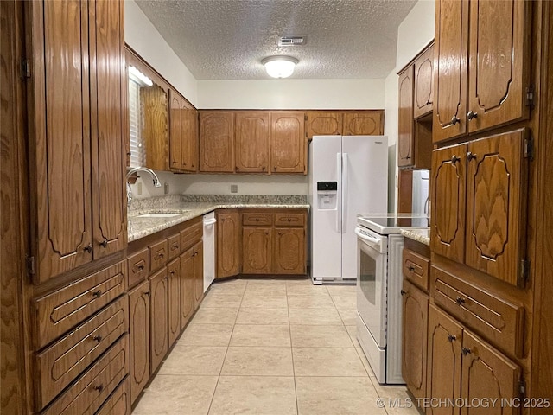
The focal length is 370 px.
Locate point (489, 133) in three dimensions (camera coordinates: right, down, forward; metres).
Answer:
(0.71, -0.25, 1.24)

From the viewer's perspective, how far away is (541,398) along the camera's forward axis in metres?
1.01

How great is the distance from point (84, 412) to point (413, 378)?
157 centimetres

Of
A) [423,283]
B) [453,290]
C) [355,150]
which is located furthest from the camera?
[355,150]

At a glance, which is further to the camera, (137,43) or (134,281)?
(137,43)

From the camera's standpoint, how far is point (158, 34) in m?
3.38

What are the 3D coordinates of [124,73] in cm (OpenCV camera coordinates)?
(-70, -62, 170)

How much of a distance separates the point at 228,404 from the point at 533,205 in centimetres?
178

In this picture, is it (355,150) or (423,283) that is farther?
(355,150)

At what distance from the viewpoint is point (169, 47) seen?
3750mm

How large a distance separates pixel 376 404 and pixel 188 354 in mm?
1315

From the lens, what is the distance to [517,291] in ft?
3.53

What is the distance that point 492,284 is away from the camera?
3.95ft

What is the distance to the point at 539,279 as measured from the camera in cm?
100

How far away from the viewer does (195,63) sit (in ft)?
14.2

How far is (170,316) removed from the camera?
2.56 metres

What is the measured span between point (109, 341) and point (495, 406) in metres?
1.45

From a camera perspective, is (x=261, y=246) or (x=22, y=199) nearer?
(x=22, y=199)

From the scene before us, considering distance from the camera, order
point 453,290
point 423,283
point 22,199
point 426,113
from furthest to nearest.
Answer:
point 426,113, point 423,283, point 453,290, point 22,199

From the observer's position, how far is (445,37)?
154cm

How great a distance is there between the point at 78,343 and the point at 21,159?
675 mm

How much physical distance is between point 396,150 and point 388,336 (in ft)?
9.15

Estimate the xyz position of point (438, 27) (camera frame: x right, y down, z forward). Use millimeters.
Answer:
(713, -793, 1628)
